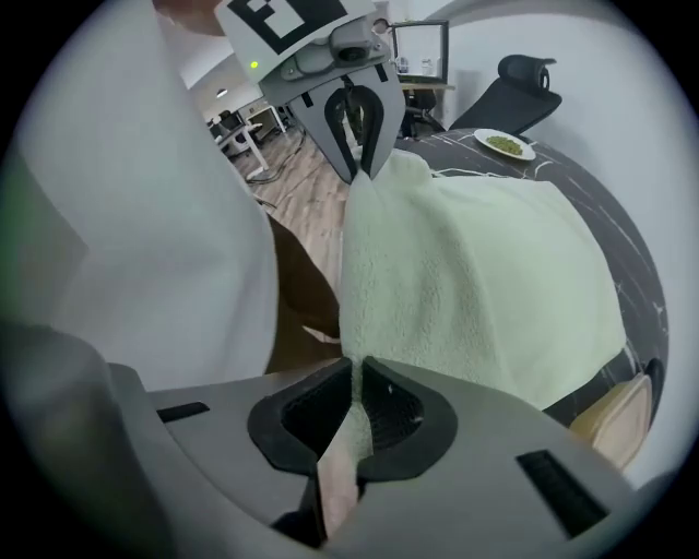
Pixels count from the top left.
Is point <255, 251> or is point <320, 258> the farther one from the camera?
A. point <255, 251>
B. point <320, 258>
B. point <320, 258>
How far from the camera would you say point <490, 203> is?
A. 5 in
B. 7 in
B. 7 in
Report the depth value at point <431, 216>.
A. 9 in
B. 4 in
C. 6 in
C. 6 in
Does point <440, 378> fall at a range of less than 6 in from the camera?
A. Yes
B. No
A. Yes
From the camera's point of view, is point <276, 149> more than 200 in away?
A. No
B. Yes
A. No
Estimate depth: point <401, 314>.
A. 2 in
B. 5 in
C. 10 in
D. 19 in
B. 5 in
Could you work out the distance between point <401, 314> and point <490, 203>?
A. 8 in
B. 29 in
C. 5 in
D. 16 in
A. 8 in
